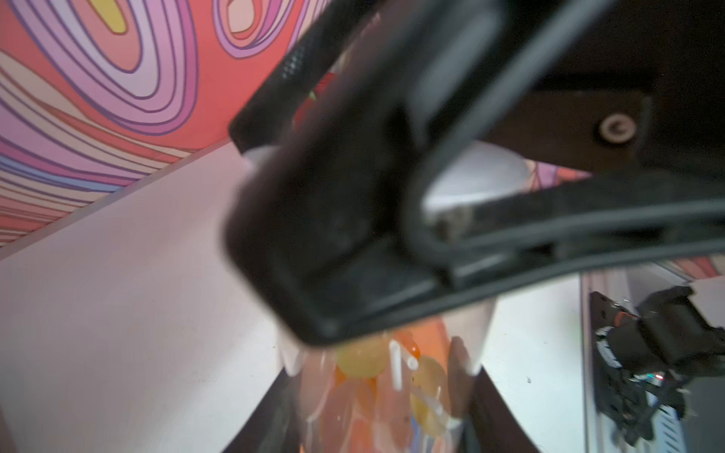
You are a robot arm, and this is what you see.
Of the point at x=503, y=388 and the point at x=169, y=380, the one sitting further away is the point at x=503, y=388.
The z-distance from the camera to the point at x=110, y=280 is 310 millimeters.
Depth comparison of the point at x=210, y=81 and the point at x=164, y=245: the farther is the point at x=210, y=81.
